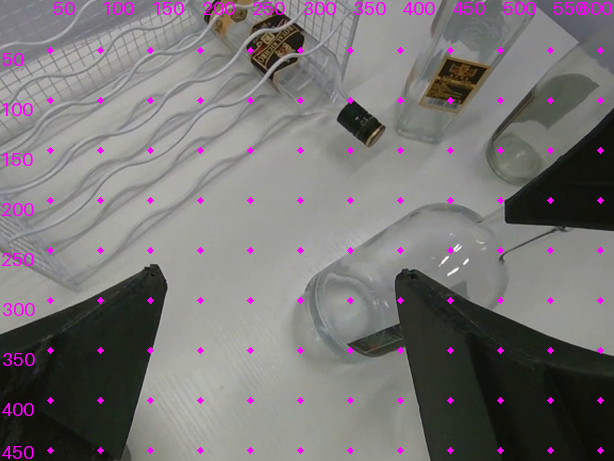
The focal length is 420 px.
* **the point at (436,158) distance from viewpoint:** 51 cm
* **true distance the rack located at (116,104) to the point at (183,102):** 8 cm
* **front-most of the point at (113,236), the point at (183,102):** the point at (113,236)
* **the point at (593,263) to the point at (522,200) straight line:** 31 cm
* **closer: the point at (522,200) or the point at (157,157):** the point at (522,200)
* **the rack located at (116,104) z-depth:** 48 cm
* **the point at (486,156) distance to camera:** 51 cm
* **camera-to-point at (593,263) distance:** 48 cm
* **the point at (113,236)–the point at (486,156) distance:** 44 cm
